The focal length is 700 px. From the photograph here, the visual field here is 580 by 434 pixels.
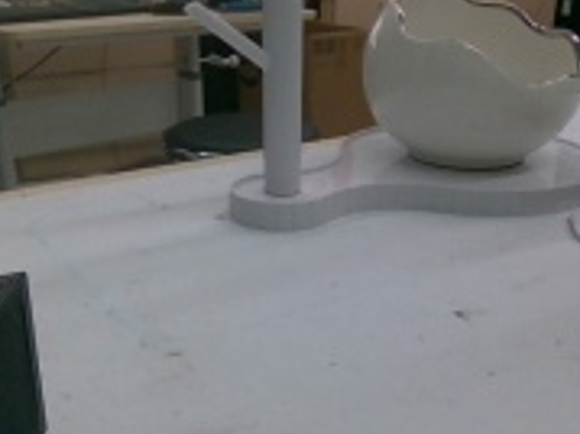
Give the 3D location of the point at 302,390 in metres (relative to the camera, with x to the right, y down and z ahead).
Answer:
(0.004, 0.057, 0.227)

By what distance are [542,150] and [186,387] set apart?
333 mm

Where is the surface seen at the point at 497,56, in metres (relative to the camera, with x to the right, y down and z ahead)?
(0.141, -0.108, 0.480)

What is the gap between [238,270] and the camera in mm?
320

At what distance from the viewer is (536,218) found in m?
0.385

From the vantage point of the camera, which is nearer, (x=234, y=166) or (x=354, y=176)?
(x=354, y=176)

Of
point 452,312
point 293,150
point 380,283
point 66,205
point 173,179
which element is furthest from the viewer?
point 173,179

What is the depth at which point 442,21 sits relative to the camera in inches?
18.38

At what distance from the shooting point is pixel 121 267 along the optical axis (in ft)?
1.057

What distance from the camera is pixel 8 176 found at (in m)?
1.802

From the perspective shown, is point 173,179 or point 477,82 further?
point 173,179

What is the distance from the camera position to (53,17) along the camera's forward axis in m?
1.505

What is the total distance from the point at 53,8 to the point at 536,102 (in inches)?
55.01

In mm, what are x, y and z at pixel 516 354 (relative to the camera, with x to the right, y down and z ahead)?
(82, 50, 248)

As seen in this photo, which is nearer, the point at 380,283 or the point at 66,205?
the point at 380,283

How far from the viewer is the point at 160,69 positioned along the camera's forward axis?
6.539 feet

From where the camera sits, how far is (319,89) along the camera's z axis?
2.300 metres

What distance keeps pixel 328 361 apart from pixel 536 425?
0.072 m

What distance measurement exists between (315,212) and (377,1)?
282.9 centimetres

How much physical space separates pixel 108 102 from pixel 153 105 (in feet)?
0.430

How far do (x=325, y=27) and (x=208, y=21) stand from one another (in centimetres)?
215.2

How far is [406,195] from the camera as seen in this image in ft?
1.305

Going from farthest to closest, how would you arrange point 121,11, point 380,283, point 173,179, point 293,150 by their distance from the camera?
1. point 121,11
2. point 173,179
3. point 293,150
4. point 380,283
